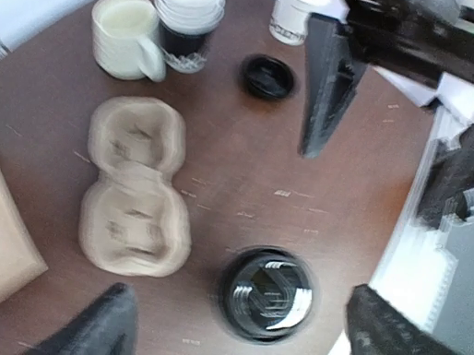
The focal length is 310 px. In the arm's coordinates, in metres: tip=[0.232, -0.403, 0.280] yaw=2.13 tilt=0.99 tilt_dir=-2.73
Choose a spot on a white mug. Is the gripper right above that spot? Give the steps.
White mug: pixel (126, 51)
Spot straight below the gripper: (192, 309)
Gap right in the image ≈ -0.122 m
Gap up in the image ≈ 0.317 m
Image right, in the arm's axes = (cos(yaw), sin(yaw)) = (cos(2.13), sin(2.13)) = (-0.531, 0.848)
Image up, in the arm's axes = (-sin(yaw), cos(yaw)) = (-0.848, -0.531)
Move = gap right · image right + gap up · image up = -0.122 · (-0.531, 0.848) + 0.317 · (-0.848, -0.531) = (-0.204, -0.272) m
Goal = tip + move = (0.232, -0.403) + (-0.204, -0.272) = (0.028, -0.675) m
Distance to move = √((-0.204)² + (-0.272)²) = 0.340 m
Lined up (within 0.02 m)? 0.340 ≥ 0.02, so no
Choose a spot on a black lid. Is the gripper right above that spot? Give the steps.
Black lid: pixel (268, 78)
Spot straight below the gripper: (192, 309)
Gap right in the image ≈ 0.098 m
Gap up in the image ≈ 0.345 m
Image right, in the arm's axes = (cos(yaw), sin(yaw)) = (cos(2.13), sin(2.13)) = (-0.531, 0.848)
Image up, in the arm's axes = (-sin(yaw), cos(yaw)) = (-0.848, -0.531)
Move = gap right · image right + gap up · image up = 0.098 · (-0.531, 0.848) + 0.345 · (-0.848, -0.531) = (-0.345, -0.100) m
Goal = tip + move = (0.232, -0.403) + (-0.345, -0.100) = (-0.113, -0.503) m
Distance to move = √((-0.345)² + (-0.100)²) = 0.359 m
Lined up (within 0.02 m)? 0.359 ≥ 0.02, so no
